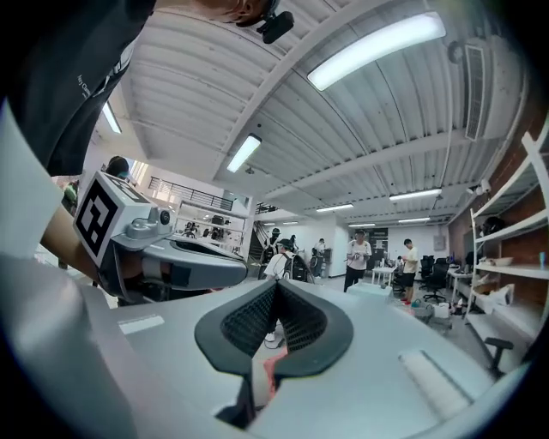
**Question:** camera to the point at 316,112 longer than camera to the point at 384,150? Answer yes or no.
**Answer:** No

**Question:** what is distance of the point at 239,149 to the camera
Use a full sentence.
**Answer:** The point at 239,149 appears at a camera distance of 189 cm.

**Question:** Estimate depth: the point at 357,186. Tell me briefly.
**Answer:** The depth of the point at 357,186 is 309 cm.

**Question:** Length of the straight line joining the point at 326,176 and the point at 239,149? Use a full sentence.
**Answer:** Measured in 3D, the distance from the point at 326,176 to the point at 239,149 is 184 cm.

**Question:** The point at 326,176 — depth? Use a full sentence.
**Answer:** Relative to the camera, the point at 326,176 sits at a depth of 265 cm.

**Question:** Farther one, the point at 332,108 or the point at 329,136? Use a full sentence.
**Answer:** When the point at 332,108 and the point at 329,136 are compared by camera distance, the farther is the point at 329,136.

